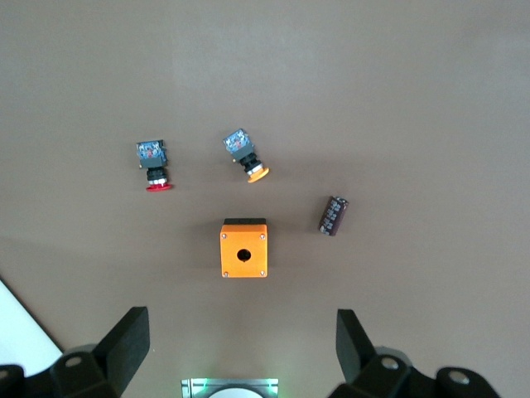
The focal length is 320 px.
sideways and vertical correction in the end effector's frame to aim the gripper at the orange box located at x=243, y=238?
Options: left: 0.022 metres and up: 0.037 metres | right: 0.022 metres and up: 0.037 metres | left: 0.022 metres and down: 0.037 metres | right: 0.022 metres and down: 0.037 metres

left: 0.022 metres and down: 0.037 metres

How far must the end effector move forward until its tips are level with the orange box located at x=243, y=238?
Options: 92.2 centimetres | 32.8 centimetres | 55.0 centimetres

32.8 centimetres

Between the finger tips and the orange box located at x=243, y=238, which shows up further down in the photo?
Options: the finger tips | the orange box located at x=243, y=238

the finger tips

